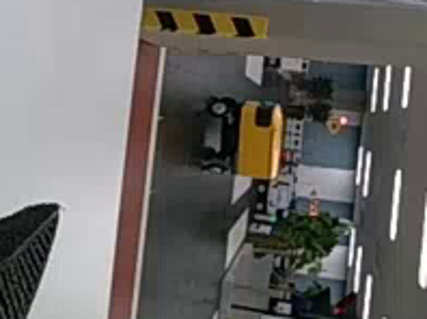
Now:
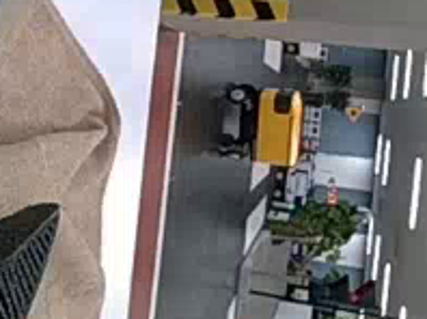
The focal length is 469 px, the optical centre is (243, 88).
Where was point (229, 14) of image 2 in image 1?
[210, 30]
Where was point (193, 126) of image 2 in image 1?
[174, 139]
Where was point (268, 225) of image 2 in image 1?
[250, 238]
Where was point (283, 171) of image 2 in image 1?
[265, 184]
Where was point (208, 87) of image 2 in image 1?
[189, 101]
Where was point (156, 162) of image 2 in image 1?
[137, 176]
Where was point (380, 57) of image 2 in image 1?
[361, 69]
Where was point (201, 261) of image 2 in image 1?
[182, 276]
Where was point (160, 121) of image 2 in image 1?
[141, 135]
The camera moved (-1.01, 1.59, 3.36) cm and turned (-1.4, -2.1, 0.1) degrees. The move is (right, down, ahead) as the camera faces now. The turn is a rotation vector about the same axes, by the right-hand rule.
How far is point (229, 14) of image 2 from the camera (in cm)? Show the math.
Match in image 1: (210, 30)
Lens distortion: small
With the camera's turn undone = (210, 30) rotated by (1.4, 2.1, -0.1) degrees = (227, 18)
Disparity in y = 18 − 14 = 4 px, too small to triangulate
Depth ≈ 222.8 cm
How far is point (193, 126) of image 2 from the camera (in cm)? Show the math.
Match in image 1: (174, 139)
Lens distortion: small
With the camera's turn undone = (174, 139) rotated by (1.4, 2.1, -0.1) degrees = (192, 127)
Disparity in x = 192 − 193 = -1 px, too small to triangulate
Depth ≈ 380.4 cm
